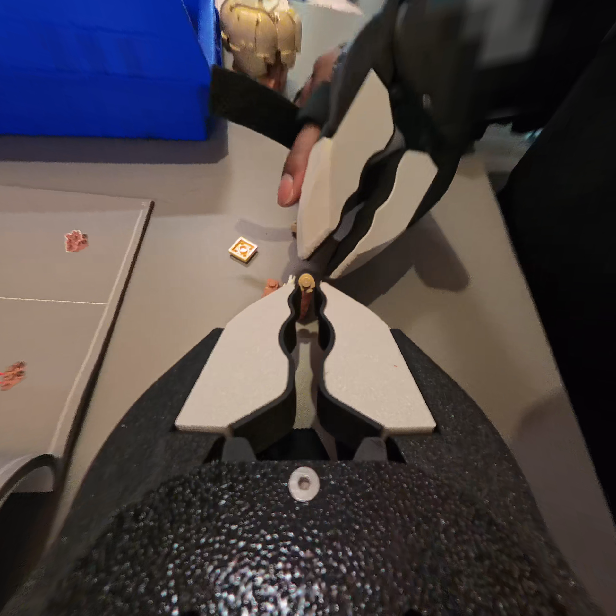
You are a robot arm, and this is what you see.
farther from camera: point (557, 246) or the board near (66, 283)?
Point (557, 246).
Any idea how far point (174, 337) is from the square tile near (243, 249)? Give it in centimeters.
8.1 cm.
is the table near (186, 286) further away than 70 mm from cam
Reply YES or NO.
YES.
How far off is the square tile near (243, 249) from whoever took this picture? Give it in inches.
7.9 in.
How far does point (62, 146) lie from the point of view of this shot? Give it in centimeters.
22.4 cm.
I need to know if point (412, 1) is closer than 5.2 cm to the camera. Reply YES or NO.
NO.
